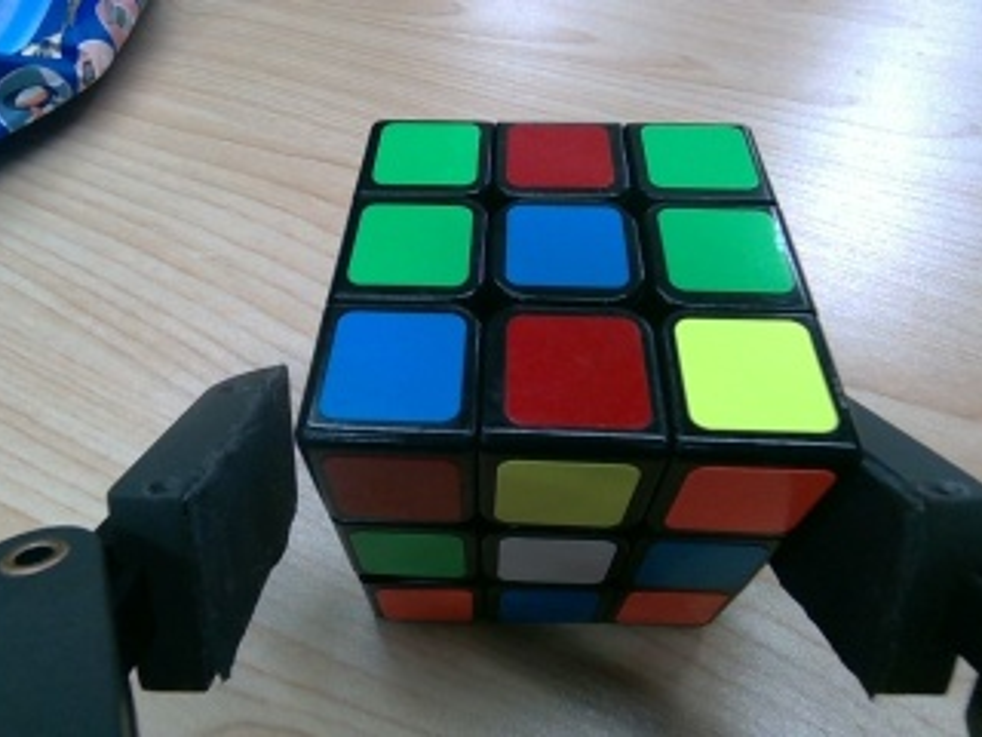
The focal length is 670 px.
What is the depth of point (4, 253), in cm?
16.7
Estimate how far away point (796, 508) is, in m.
0.067
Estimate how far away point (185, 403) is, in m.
0.138
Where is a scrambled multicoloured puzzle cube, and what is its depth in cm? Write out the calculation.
Location: (575, 431)
Endpoints: (312, 370), (833, 376)
Size in pixels = sqrt((833 - 312)**2 + (376 - 370)**2) = 521 px
Physical size ~ 5.0 cm
Distance = focal length * physical size / size in pixels = 670 * 5.0 / 521 = 6.4 cm
